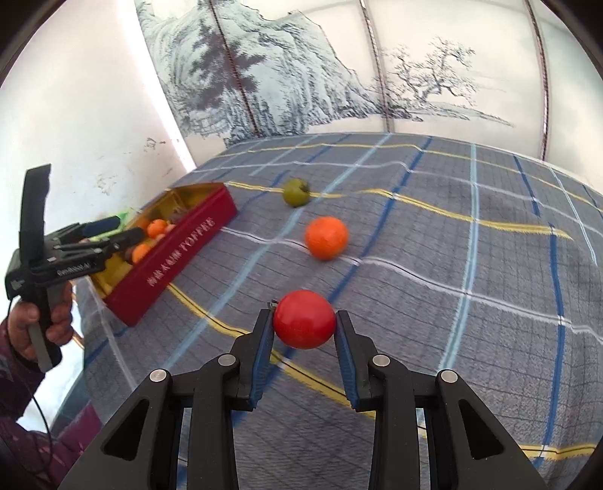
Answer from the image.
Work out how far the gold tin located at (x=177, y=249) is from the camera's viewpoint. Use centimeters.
Depth: 26.1 cm.
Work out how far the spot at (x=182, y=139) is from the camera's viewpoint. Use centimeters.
Depth: 99.6 cm.
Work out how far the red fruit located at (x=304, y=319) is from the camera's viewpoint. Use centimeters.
Depth: 10.4 cm.
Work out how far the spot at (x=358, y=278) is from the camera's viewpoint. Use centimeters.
Depth: 19.4 cm.
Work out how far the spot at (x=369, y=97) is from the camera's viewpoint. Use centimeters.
Depth: 55.1 cm.
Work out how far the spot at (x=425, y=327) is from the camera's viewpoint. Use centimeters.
Depth: 14.6 cm.
